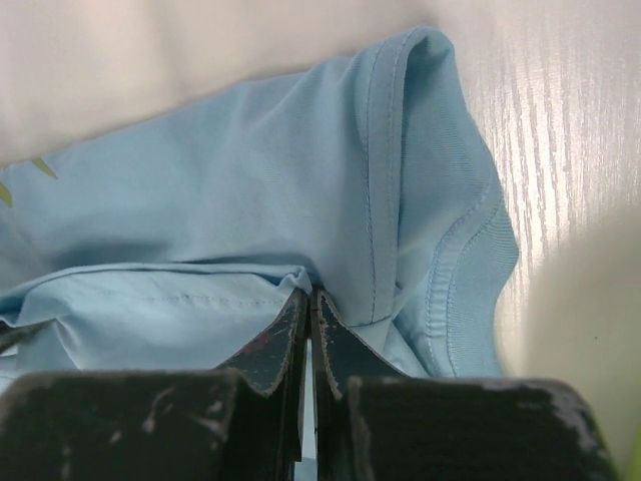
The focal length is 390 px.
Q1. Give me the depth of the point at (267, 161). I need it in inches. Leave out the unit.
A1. 5.8

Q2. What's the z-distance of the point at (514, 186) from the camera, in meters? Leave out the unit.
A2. 0.134

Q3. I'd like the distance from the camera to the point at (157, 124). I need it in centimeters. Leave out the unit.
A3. 15.9

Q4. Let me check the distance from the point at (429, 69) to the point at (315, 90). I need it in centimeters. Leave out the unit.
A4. 3.7

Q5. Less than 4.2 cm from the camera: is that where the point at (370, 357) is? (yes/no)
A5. no

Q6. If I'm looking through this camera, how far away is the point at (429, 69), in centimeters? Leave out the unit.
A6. 12.4

